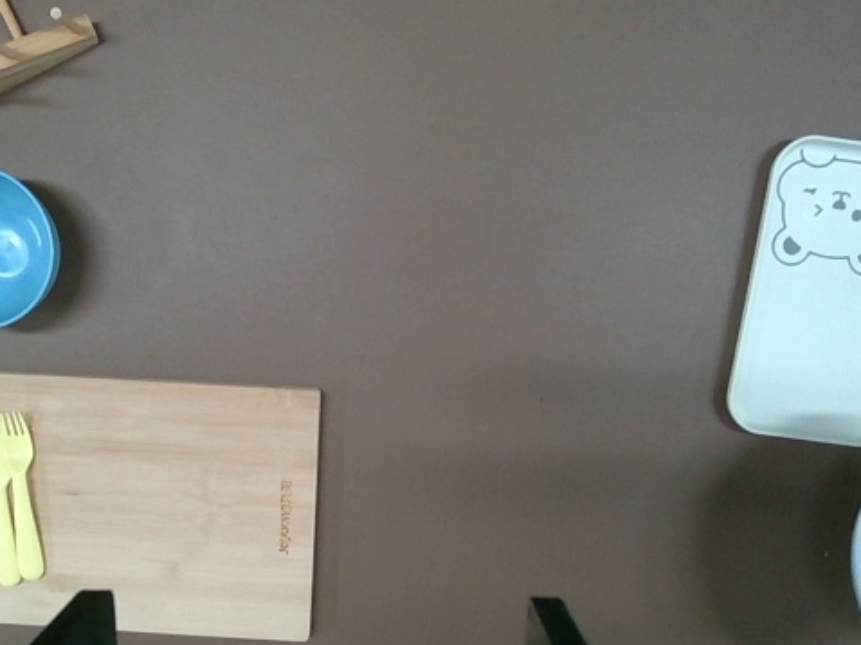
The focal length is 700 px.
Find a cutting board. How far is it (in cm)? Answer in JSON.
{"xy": [173, 489], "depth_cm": 63.7}
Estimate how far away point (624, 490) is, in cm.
65.0
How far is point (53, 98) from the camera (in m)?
0.61
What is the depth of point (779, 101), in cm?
60.8
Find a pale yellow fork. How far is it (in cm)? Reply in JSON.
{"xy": [29, 557], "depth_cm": 63.9}
